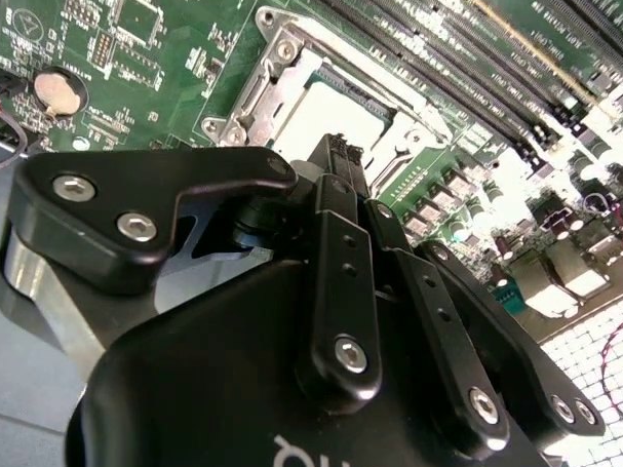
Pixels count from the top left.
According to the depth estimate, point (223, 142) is twenty centimetres from the camera.
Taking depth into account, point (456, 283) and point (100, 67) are eighteen centimetres apart.
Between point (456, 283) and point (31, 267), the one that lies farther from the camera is point (456, 283).
